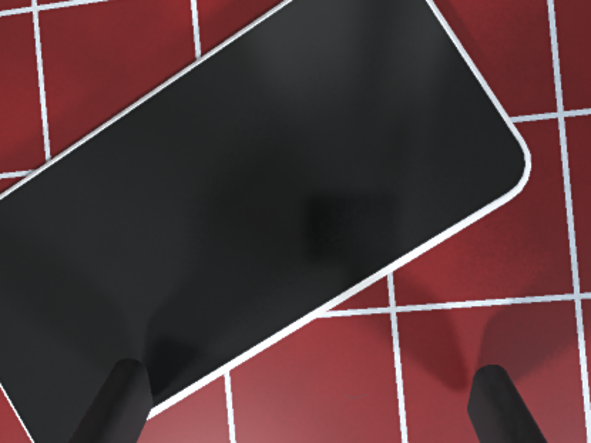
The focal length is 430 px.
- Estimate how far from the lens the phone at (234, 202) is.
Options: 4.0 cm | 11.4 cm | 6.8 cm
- 11.4 cm
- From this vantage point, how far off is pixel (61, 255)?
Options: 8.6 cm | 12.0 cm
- 12.0 cm
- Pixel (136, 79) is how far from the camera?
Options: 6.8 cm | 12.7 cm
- 12.7 cm
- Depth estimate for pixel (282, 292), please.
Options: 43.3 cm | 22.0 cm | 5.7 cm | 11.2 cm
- 11.2 cm
